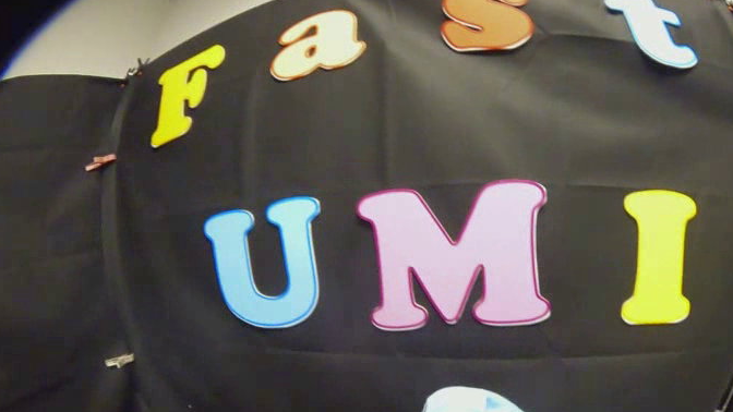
For this image, determine the depth of point [722, 106]. In m, please. Roughly is fine. Answer: about 0.45m
Note to self: check how much farther point [311, 276] is from the camera than point [616, 185]. In m, please. Roughly is fine. Answer: about 0.20m
Distance of point [523, 352] from the lens in m? Roughly is fine. Answer: about 0.57m
Estimate the true distance between point [527, 395] and point [638, 194]. In m, please. Roughly is fine. Answer: about 0.51m
